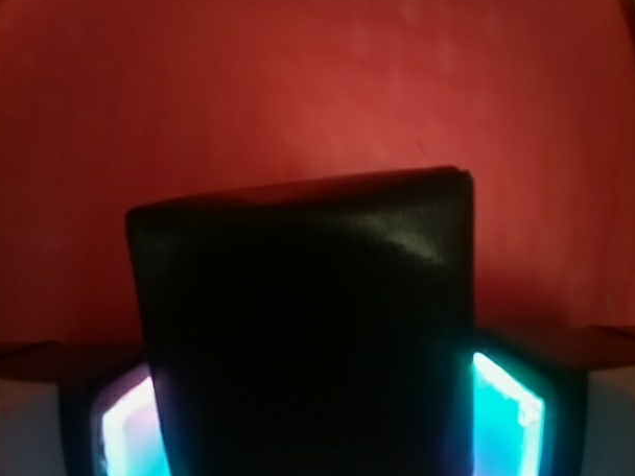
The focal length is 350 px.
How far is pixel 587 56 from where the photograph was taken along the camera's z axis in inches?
3.13

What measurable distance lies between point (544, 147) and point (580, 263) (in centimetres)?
3.0

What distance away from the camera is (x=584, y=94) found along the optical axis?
0.080 m

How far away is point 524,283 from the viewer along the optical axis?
0.272 ft

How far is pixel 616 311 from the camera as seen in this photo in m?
0.086

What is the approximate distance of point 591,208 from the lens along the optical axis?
83 millimetres

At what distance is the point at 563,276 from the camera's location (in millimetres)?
84

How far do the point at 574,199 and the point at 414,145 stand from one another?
4.3 centimetres

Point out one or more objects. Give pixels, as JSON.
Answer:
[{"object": "red tray", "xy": [303, 79]}, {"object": "black box", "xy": [303, 300]}]

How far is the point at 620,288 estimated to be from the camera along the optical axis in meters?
0.085

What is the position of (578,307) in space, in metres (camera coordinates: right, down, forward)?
(0.066, 0.018, 0.085)

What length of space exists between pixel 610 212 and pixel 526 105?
0.035 meters

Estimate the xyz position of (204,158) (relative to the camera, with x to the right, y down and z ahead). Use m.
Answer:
(-0.025, -0.018, 0.075)

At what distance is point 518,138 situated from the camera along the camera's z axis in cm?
8.0
